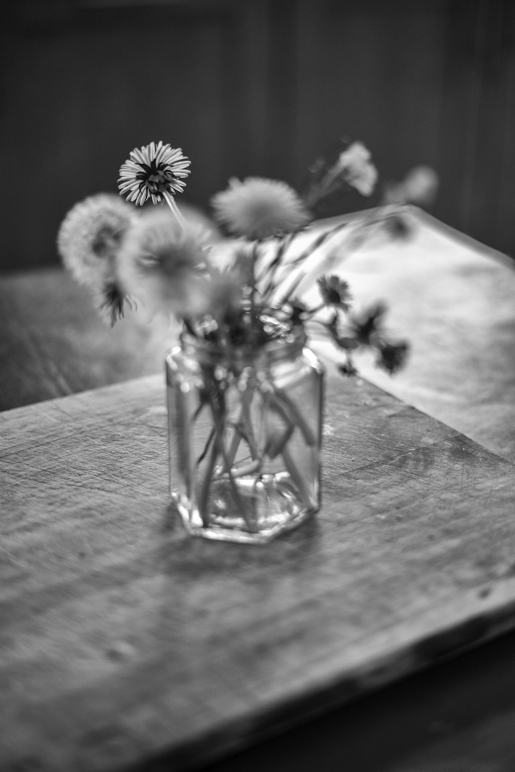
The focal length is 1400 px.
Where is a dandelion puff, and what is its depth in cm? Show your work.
Pixel: (165, 265)
Edge pixels: (144, 211), (187, 316)
Size in the image = sqrt((187 - 144)**2 + (316 - 211)**2) = 113 px
Real size ~ 4.1 cm
Distance from the camera = focal length * real size / size in the image = 1400 * 4.1 / 113 = 50.8 cm
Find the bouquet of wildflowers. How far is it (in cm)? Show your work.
Pixel: (240, 312)
Edge pixels: (182, 151), (271, 531)
Size in the image = sqrt((271 - 182)**2 + (531 - 151)**2) = 390 px
Real size ~ 15.6 cm
Distance from the camera = focal length * real size / size in the image = 1400 * 15.6 / 390 = 56.0 cm
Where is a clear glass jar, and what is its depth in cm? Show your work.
Pixel: (245, 436)
Edge pixels: (242, 541), (246, 347)
Size in the image = sqrt((246 - 242)**2 + (541 - 347)**2) = 194 px
Real size ~ 8.0 cm
Distance from the camera = focal length * real size / size in the image = 1400 * 8.0 / 194 = 57.7 cm
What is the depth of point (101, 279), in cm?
54.9
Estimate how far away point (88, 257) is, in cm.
55.3
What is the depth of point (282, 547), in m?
0.581
